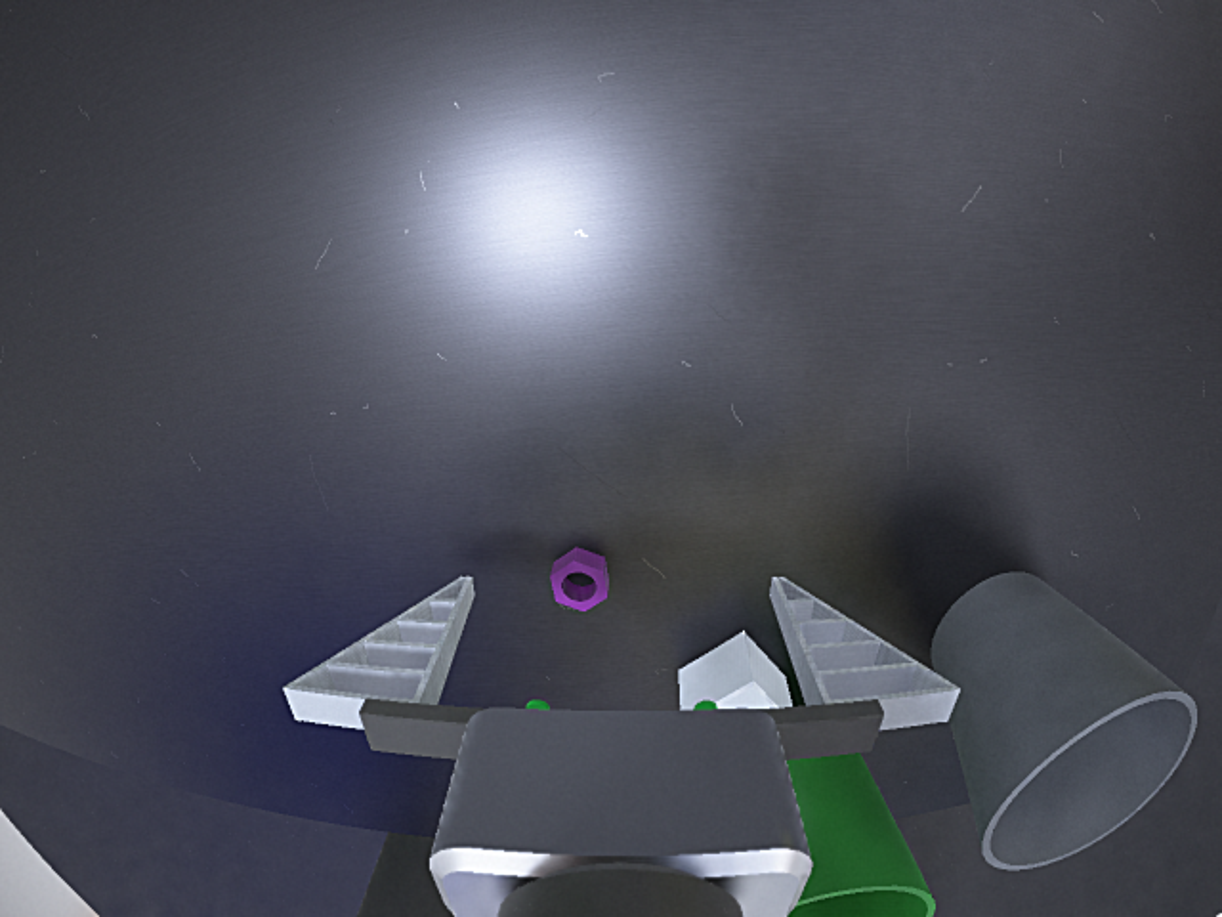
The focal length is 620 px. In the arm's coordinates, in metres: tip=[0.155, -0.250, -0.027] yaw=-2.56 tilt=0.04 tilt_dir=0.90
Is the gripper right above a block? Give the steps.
Block: pixel (734, 679)
Going straight down, the gripper lands at: (627, 523)
Offset right in the picture ≈ 0.040 m
Offset up in the picture ≈ -0.052 m
Picture right, in the arm's axes = (cos(yaw), sin(yaw)) = (cos(-2.56), sin(-2.56)) = (-0.836, -0.549)
Picture up, in the arm's axes = (-sin(yaw), cos(yaw)) = (0.549, -0.836)
Move = offset right * picture right + offset up * picture up = 0.040 * (-0.836, -0.549) + (-0.052) * (0.549, -0.836) = (-0.062, 0.022) m
New position = tip + move = (0.155, -0.250) + (-0.062, 0.022) = (0.093, -0.228) m
Length of the move = sqrt((-0.062)^2 + 0.022^2) = 0.066 m
Lined up (within 0.02 m)? 0.066 >= 0.02, so no
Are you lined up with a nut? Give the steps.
Nut: pixel (575, 591)
Going straight down, the gripper lands at: (627, 523)
Offset right in the picture ≈ -0.019 m
Offset up in the picture ≈ -0.027 m
Picture right, in the arm's axes = (cos(yaw), sin(yaw)) = (cos(-2.56), sin(-2.56)) = (-0.836, -0.549)
Picture up, in the arm's axes = (-sin(yaw), cos(yaw)) = (0.549, -0.836)
Move = offset right * picture right + offset up * picture up = -0.019 * (-0.836, -0.549) + (-0.027) * (0.549, -0.836) = (0.001, 0.033) m
New position = tip + move = (0.155, -0.250) + (0.001, 0.033) = (0.156, -0.217) m
Length of the move = sqrt(0.001^2 + 0.033^2) = 0.033 m
Lined up (within 0.02 m)? 0.033 >= 0.02, so no
